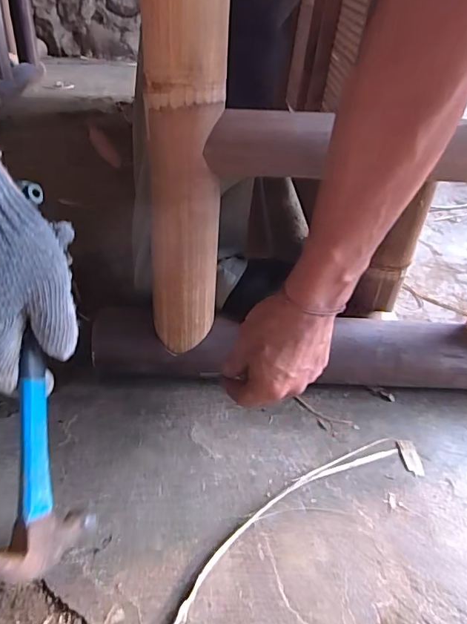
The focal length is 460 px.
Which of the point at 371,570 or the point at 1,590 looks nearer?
the point at 1,590

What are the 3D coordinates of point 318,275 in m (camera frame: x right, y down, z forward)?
(0.060, -0.026, 0.336)

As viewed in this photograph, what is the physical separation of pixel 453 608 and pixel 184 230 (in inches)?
14.13

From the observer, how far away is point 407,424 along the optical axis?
1.627 ft

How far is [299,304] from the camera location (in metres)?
0.356

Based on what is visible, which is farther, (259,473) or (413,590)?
(259,473)

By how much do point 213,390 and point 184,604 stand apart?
0.208 meters

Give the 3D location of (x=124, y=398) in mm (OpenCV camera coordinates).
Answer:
(-118, 93, 491)

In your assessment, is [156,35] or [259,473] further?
[259,473]

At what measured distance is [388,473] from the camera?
0.447m

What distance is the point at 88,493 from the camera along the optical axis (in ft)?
1.313

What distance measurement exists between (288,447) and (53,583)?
0.236 m

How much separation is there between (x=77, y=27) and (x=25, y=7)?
1.677ft

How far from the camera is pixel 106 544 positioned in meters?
0.370

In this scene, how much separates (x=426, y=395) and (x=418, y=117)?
1.183ft

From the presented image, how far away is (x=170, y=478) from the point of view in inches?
16.64

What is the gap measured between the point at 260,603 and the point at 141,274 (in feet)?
1.063

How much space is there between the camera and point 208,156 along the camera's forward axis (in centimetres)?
36.2

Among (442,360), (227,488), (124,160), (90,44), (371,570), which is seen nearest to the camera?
(371,570)

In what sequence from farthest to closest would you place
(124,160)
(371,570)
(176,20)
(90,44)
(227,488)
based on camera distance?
(90,44) → (124,160) → (227,488) → (371,570) → (176,20)

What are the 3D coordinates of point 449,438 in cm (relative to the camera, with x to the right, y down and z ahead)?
(21.7, 12.8, 48.7)

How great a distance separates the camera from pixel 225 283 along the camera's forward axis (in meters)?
0.486

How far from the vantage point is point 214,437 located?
1.521 ft
